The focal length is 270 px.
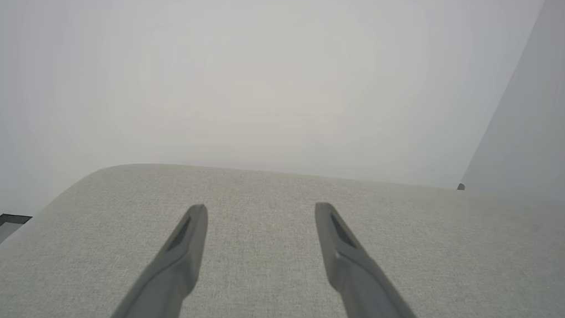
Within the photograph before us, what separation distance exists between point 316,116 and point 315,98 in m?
0.047

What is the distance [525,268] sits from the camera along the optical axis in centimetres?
32.9

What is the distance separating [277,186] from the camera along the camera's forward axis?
17.67 inches

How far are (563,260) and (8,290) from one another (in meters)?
0.639

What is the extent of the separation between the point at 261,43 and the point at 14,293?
60.2cm

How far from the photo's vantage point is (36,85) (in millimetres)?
650

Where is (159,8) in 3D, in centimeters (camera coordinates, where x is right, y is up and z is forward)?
(-27.4, 33.6, 59.0)

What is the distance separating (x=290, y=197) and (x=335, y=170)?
38.8 centimetres

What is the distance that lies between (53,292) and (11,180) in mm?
830

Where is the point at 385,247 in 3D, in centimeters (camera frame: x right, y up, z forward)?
(12.3, -10.6, 33.1)

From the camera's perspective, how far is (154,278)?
6.8 cm

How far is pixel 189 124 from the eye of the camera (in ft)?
2.328

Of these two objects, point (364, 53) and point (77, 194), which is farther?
point (364, 53)

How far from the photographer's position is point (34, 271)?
0.252m

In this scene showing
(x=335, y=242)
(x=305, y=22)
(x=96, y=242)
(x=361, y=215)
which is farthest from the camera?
(x=305, y=22)

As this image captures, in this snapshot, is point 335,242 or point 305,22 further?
point 305,22

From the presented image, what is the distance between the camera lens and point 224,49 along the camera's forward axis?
2.082 ft

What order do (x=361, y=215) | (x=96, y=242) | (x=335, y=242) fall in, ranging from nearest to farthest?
1. (x=335, y=242)
2. (x=96, y=242)
3. (x=361, y=215)

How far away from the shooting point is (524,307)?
0.908 ft

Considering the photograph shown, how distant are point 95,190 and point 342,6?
1.993 feet

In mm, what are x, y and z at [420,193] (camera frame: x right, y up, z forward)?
(239, -60, 486)

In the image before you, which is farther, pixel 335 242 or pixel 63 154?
pixel 63 154

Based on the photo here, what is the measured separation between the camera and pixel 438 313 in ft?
0.846
